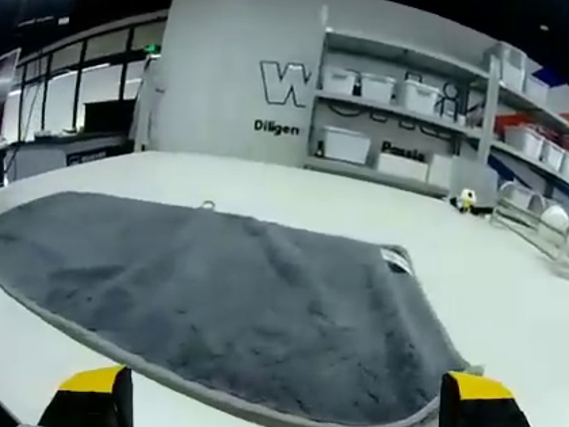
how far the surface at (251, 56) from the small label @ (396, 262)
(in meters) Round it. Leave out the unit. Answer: 2.8
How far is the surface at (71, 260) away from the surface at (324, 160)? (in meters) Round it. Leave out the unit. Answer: 2.2
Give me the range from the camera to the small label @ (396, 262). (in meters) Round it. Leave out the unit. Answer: 0.4
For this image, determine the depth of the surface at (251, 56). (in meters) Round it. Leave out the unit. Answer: 2.6
